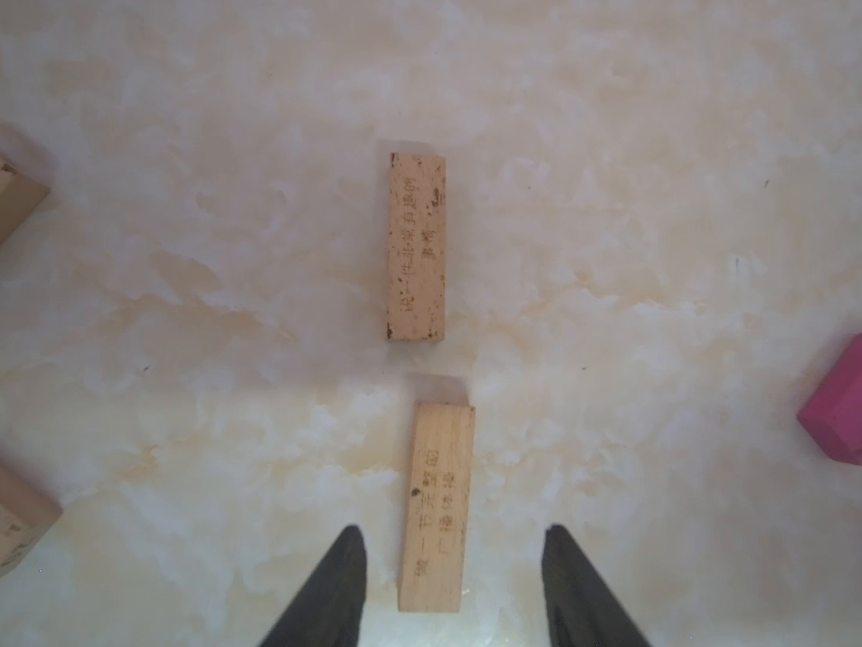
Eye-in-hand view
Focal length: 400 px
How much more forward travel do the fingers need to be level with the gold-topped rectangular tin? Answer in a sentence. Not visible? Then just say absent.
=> absent
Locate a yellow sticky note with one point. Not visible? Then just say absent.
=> absent
